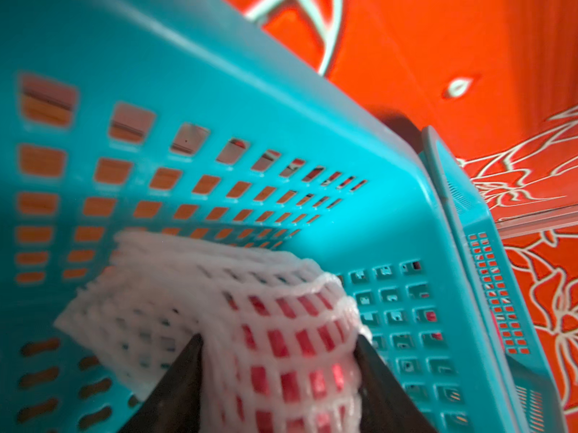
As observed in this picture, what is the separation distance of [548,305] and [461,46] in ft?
2.192

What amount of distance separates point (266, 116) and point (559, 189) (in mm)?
603

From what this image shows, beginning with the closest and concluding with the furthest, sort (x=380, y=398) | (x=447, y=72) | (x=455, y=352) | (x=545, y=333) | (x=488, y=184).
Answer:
(x=380, y=398), (x=455, y=352), (x=447, y=72), (x=488, y=184), (x=545, y=333)

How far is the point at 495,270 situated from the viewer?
40.0 centimetres

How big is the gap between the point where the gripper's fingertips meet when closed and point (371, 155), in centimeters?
7.9

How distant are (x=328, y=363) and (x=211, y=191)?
6.2cm

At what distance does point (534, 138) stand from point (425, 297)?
26.5 centimetres

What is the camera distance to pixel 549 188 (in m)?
0.424

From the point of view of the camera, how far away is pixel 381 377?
2.65 inches

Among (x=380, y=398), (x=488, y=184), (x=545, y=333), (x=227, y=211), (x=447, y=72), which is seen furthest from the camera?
(x=545, y=333)

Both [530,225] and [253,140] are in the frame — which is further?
[530,225]

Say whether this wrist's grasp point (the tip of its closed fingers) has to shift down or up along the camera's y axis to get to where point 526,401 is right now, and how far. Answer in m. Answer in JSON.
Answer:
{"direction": "down", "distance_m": 0.157}

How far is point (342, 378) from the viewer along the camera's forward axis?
7.3 centimetres

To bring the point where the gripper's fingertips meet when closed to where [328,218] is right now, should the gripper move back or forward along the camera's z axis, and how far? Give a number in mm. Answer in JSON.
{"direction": "forward", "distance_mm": 45}

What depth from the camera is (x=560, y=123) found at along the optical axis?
0.247 m

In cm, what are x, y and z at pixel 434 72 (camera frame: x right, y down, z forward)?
(10.0, -9.4, 16.9)

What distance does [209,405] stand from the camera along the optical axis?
6.5cm

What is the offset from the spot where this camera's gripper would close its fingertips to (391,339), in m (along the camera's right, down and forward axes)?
(0.060, 0.016, 0.043)

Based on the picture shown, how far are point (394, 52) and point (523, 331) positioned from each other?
0.439 metres

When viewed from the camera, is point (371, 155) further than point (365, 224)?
No

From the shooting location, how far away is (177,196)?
0.075 m

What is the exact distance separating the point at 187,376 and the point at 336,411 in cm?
4.2

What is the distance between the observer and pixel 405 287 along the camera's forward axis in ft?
0.432

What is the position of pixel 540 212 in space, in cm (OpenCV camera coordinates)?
(55.9, -0.8, 55.7)

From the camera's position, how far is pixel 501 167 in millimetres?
325

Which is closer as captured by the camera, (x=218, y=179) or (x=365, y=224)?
(x=218, y=179)

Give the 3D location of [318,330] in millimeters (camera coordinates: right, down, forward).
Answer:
(9, 33, 77)
